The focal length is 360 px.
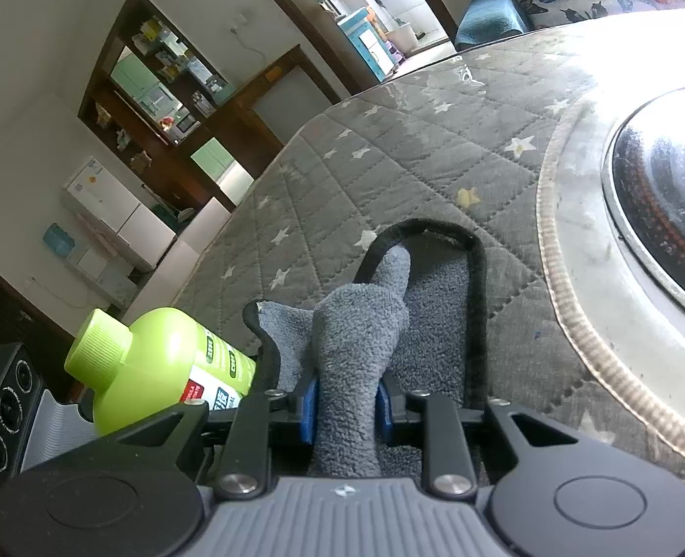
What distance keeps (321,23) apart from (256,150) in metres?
0.983

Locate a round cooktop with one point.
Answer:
(677,224)

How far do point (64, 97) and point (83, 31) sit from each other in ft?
3.395

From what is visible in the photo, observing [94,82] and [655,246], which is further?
[94,82]

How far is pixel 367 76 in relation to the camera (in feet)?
7.333

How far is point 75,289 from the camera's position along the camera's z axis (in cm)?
337.4

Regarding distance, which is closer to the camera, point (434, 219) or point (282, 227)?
point (434, 219)

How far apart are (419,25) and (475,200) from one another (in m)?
4.127

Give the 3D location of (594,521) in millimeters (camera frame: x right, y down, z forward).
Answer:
(39, 37, 37)

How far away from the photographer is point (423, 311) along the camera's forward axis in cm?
17.6

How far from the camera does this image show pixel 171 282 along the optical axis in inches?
122.53

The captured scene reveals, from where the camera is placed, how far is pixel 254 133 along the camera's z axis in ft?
7.188

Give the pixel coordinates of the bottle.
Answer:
(158, 361)

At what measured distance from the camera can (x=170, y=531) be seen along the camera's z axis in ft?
0.130

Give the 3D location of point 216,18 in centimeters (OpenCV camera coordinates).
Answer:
(-88.5, -183.6, 199.3)

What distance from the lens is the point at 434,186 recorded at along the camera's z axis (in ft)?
0.867

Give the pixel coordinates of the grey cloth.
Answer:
[359, 342]

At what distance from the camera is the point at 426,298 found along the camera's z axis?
181 millimetres

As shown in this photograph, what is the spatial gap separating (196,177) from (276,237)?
3.203m

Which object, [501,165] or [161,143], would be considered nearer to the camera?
[501,165]
